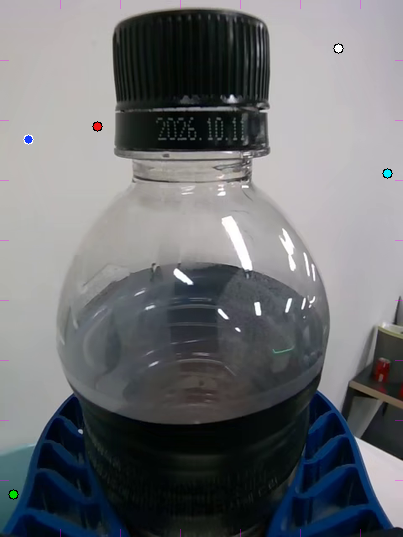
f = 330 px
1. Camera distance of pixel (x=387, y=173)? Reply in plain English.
About 90.2 centimeters.
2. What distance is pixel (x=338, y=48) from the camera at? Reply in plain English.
It's 55.6 centimeters away.
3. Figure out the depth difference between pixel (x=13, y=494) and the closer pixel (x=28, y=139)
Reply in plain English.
About 3.8 centimeters further away.
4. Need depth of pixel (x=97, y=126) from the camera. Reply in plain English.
About 28.1 centimeters from the camera.
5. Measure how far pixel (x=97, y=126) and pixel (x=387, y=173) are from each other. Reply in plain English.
Around 87.7 centimeters.
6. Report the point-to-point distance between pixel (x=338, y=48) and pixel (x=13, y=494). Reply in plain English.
~74.7 centimeters
